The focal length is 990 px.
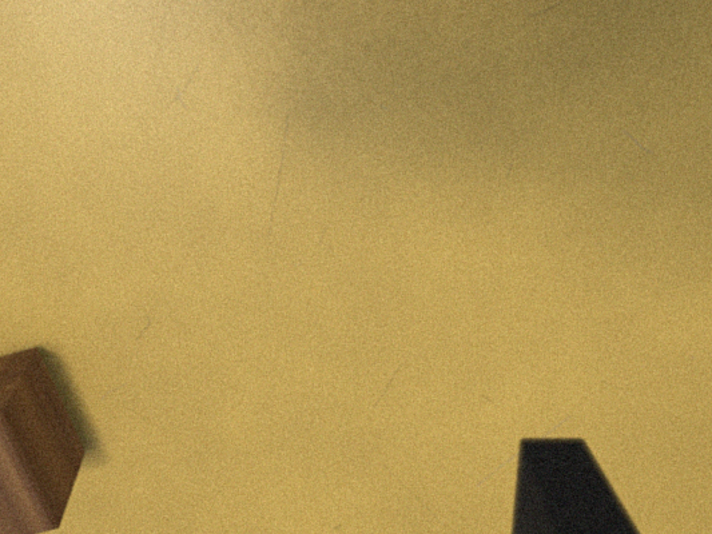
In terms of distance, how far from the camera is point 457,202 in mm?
297

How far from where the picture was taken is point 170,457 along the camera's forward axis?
1.077 feet

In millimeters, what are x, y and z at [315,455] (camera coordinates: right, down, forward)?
(-13, 63, 331)

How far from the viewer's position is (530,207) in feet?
0.980

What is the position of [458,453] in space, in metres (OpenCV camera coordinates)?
(0.034, 0.062, 0.333)

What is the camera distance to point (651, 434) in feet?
1.094

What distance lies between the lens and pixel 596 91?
0.936 ft

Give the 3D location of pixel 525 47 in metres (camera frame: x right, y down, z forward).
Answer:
(0.047, -0.062, 0.279)

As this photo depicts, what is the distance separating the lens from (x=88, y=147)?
28.4 centimetres

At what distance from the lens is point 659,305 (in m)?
0.314

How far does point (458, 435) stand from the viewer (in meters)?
0.330

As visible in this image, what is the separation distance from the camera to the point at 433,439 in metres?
0.330
